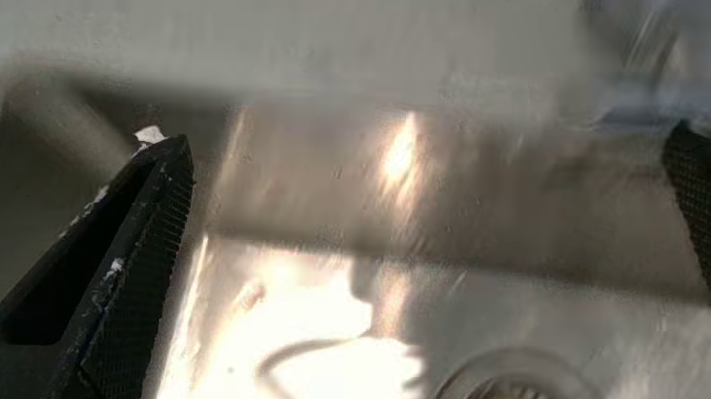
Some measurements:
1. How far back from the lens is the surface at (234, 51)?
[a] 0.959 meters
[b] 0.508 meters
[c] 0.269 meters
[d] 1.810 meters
c
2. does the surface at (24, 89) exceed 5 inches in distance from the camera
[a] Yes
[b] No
a
